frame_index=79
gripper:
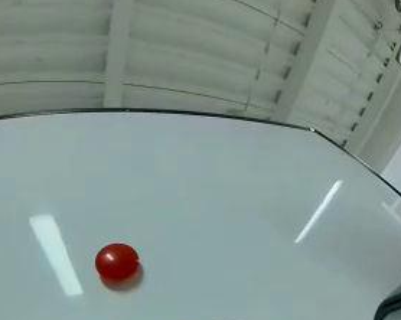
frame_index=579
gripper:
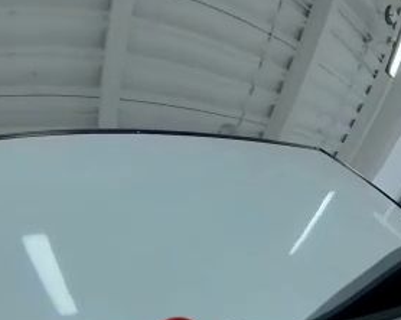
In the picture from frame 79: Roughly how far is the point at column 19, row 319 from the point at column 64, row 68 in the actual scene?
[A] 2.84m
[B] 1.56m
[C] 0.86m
[B]
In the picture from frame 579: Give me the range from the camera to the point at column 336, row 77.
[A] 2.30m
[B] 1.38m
[A]
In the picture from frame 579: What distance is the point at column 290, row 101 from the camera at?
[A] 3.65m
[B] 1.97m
[B]
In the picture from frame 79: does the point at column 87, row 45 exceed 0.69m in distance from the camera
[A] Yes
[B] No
[A]
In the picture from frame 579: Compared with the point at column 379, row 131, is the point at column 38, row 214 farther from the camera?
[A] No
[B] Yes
[A]
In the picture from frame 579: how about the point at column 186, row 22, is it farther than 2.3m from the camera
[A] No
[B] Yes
[A]
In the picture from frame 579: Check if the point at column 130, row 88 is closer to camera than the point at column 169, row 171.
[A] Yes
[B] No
[B]
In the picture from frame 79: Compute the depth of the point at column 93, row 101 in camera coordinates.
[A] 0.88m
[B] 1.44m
[B]
